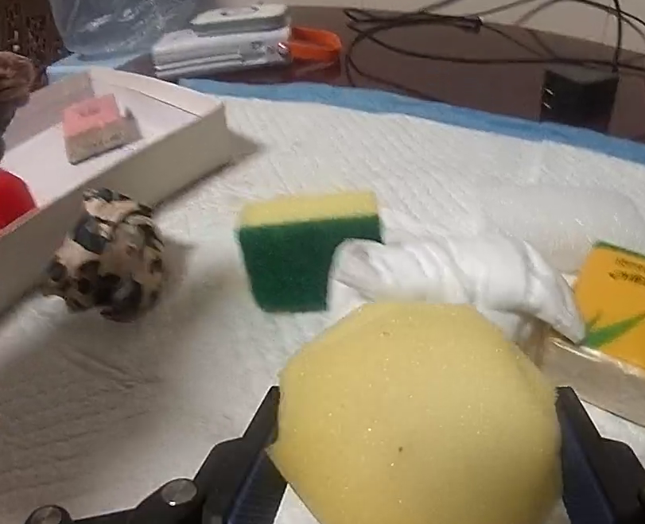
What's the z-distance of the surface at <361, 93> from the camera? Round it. 16 inches
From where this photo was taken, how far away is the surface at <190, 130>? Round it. 11 inches
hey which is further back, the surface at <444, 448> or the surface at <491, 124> the surface at <491, 124>
